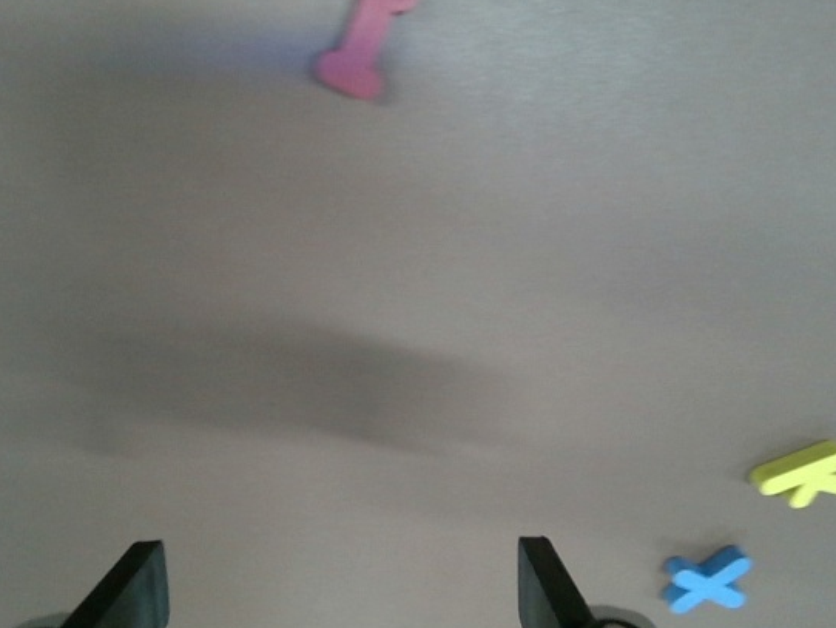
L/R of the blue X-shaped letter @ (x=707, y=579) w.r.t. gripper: Right.
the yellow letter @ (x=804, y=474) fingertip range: 18.0 cm.
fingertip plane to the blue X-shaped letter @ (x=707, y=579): 7.2 cm.
